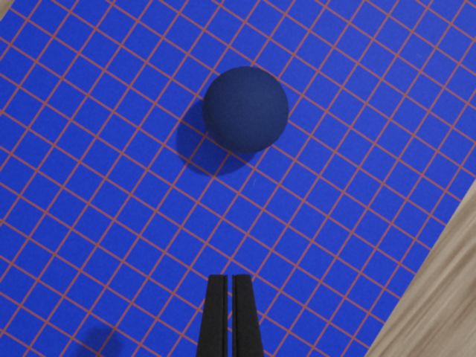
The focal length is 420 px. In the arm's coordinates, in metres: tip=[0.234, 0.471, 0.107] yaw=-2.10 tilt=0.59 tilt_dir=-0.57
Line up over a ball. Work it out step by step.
Ball: at (245, 110)
Where the gripper would land: (223, 241)
Error right in the image ≈ 0.009 m
Error up in the image ≈ 0.060 m
Image right, in the arm's axes = (cos(yaw), sin(yaw)) = (cos(-2.10), sin(-2.10)) = (-0.505, -0.863)
Image up, in the arm's axes = (-sin(yaw), cos(yaw)) = (0.863, -0.505)
Move = error right × image right + error up × image up = 0.009 × (-0.505, -0.863) + 0.060 × (0.863, -0.505) = (0.047, -0.038) m
New position = tip + move = (0.234, 0.471) + (0.047, -0.038) = (0.281, 0.433) m
Length of the move = √(0.047² + (-0.038)²) = 0.060 m
Lined up before moving (within 0.02 m)? 0.060 ≥ 0.02, so no
